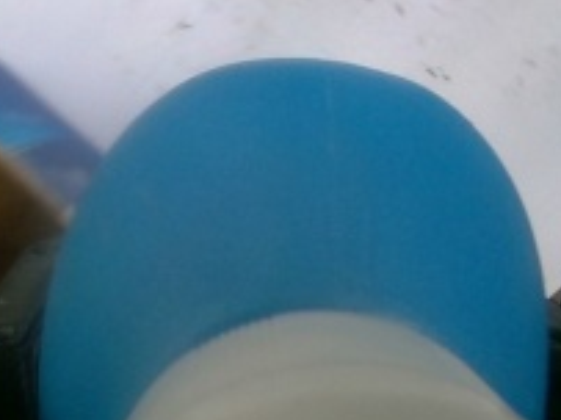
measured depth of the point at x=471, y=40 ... 0.41 meters
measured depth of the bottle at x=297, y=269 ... 0.08 meters
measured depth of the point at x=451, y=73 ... 0.42 meters
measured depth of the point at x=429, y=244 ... 0.08 meters
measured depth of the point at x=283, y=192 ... 0.08 meters
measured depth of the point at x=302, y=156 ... 0.08 meters
